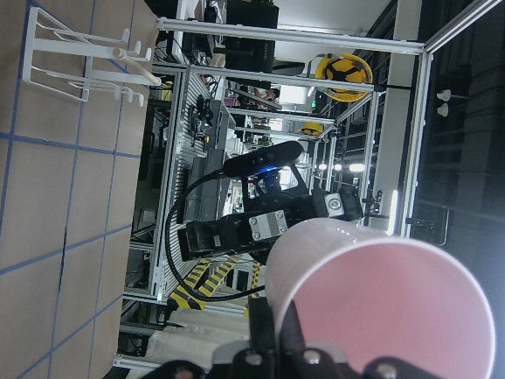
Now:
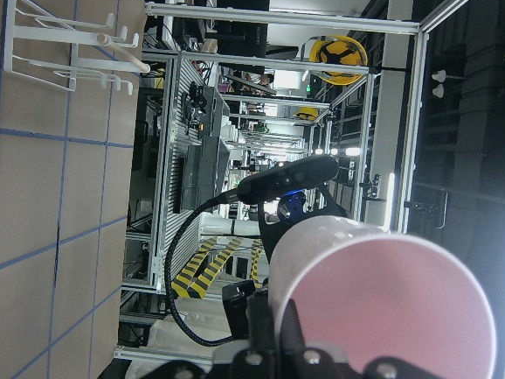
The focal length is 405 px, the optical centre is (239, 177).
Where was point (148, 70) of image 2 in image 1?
[159, 83]
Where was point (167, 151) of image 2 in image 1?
[172, 162]
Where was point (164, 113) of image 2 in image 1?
[171, 125]
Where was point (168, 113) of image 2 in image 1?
[175, 125]
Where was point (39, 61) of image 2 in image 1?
[56, 72]
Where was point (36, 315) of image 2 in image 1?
[40, 319]
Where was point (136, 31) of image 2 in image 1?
[149, 45]
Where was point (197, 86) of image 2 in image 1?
[204, 99]
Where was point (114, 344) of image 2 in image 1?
[113, 351]
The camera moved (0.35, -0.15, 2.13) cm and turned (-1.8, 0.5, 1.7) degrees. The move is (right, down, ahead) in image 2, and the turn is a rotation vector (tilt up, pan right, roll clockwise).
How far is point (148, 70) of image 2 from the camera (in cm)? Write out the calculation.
Match in image 1: (159, 83)
Lens distortion: small
Without the rotation = (159, 83) rotated by (1.8, -0.5, -1.7) degrees = (152, 72)
Shift in x = 152 − 148 = 4 px, too small to triangulate
Estimated depth ≈ 88.4 cm
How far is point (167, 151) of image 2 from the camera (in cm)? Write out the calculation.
Match in image 1: (172, 162)
Lens distortion: small
Without the rotation = (172, 162) rotated by (1.8, -0.5, -1.7) degrees = (168, 151)
Shift in x = 168 − 167 = 1 px, too small to triangulate
Estimated depth ≈ 194.6 cm
